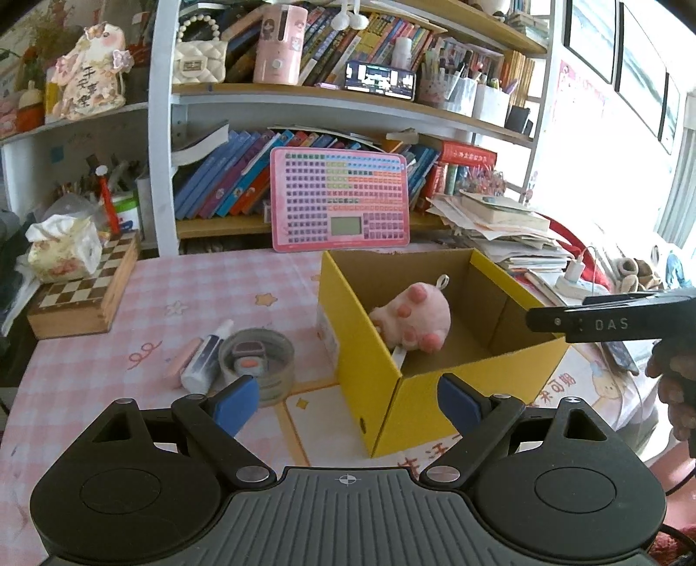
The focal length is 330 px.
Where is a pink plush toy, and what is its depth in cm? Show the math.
Pixel: (416, 316)
Edges: (402, 291), (439, 350)
Size in pixels = √((439 - 402)² + (350 - 291)²) = 70 px
Physical size ≈ 8.2 cm
Depth = focal length · physical size / size in pixels = 330 · 8.2 / 70 = 38.7 cm
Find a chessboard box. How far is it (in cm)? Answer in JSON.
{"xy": [87, 292], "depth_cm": 36.2}
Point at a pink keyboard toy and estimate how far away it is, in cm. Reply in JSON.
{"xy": [339, 200], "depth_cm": 66.3}
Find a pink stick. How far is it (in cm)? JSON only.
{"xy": [181, 359], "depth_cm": 33.2}
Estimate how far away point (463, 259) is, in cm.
46.5
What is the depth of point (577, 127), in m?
1.119
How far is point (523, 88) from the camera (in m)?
0.693
